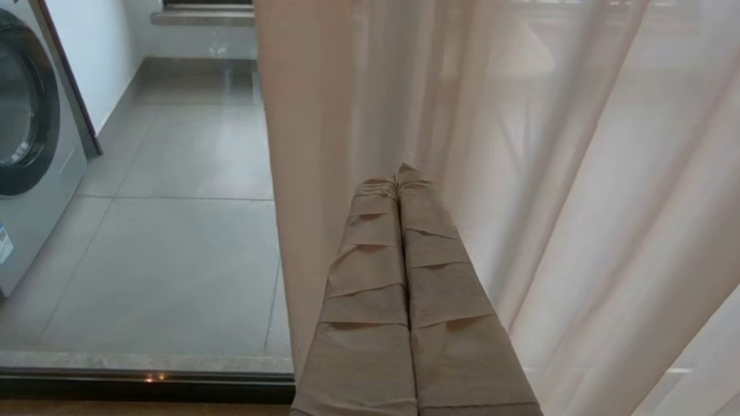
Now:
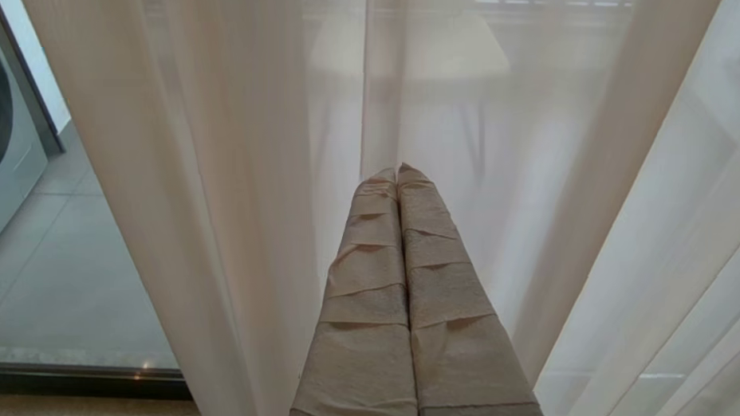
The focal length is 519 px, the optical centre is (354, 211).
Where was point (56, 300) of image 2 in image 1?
[112, 304]
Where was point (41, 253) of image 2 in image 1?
[90, 257]
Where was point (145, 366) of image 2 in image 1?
[211, 369]
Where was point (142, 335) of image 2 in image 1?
[202, 339]
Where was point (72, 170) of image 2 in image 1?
[112, 173]
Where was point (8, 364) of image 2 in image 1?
[74, 369]
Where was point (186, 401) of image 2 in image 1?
[260, 402]
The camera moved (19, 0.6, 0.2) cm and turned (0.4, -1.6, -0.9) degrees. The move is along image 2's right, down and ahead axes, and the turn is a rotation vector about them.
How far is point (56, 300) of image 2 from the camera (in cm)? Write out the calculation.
Match in image 1: (112, 304)
Lens distortion: small
With the camera's turn undone = (112, 304) rotated by (-0.4, 1.6, 0.9) degrees = (128, 303)
Shift in x = 128 - 56 = 72 px
Pixels from centre = 128 - 354 = -226 px
Depth = (focal length * move right - pixels from centre * move ahead) / shift = (519 * 19 - (-226) * 0.2) / 72 = (9861 - (-45.2)) / 72 = 9906.2 / 72 = 137.6 cm
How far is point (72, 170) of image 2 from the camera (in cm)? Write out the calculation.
Match in image 1: (112, 173)
Lens distortion: small
With the camera's turn undone = (112, 173) rotated by (-0.4, 1.6, 0.9) degrees = (130, 173)
Shift in x = 130 - 72 = 58 px
Pixels from centre = 130 - 354 = -224 px
Depth = (focal length * move right - pixels from centre * move ahead) / shift = (519 * 19 - (-224) * 0.2) / 58 = (9861 - (-44.8)) / 58 = 9905.8 / 58 = 170.8 cm
